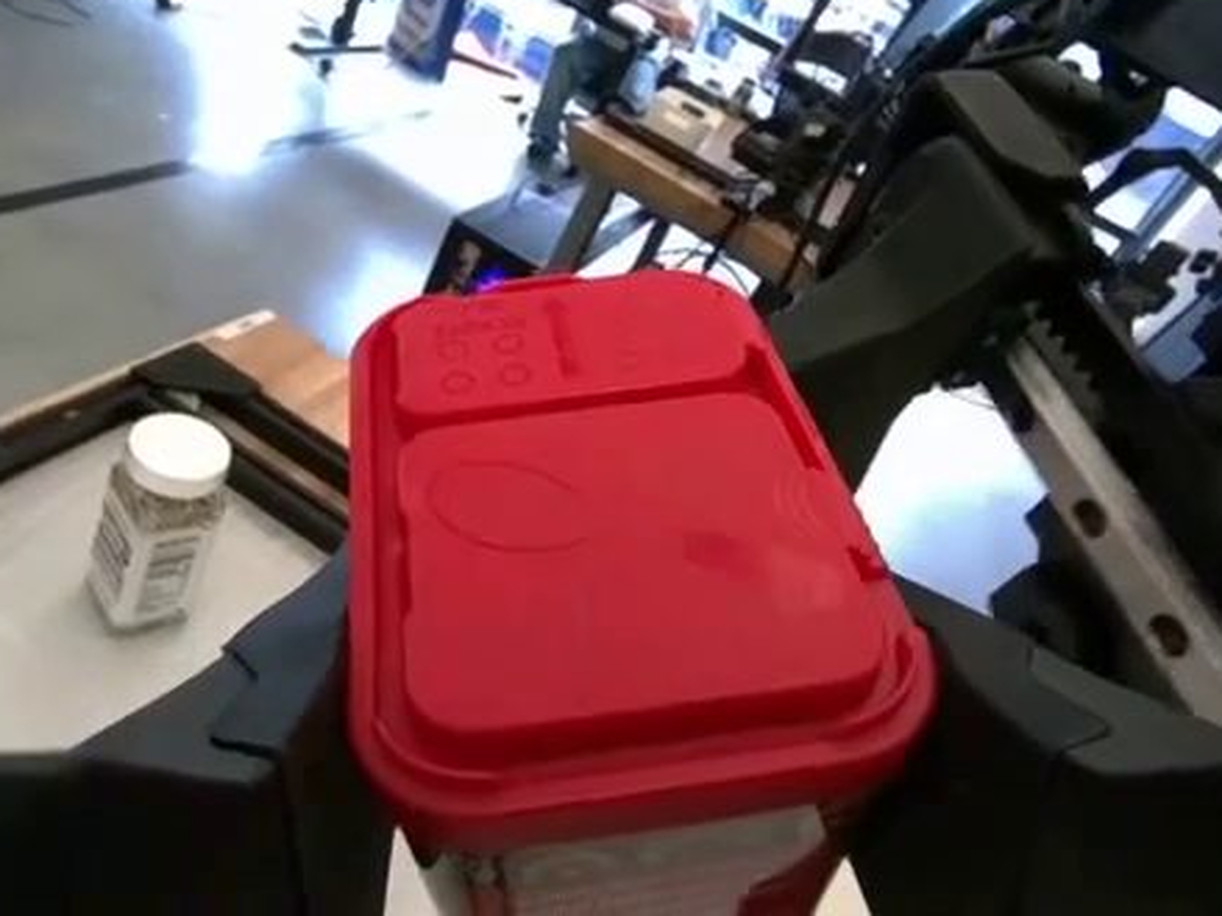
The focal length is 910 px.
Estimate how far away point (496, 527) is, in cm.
7.9
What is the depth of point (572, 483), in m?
0.083
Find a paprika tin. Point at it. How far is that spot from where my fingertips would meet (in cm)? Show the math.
Where the fingertips would meet: pixel (595, 580), depth ≈ 11.0 cm
Paprika tin: pixel (619, 569), depth ≈ 7.6 cm
Ahead = object depth - fingertip depth = 7.6 - 11.0 = -3.4 cm
Right of the fingertips ≈ -0.1 cm
Down from the fingertips ≈ -0.7 cm
Total distance = sqrt(ahead^2 + right^2 + down^2) = sqrt((-3.4)^2 + (-0.1)^2 + (-0.7)^2) = 3.5 cm
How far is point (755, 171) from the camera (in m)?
1.723
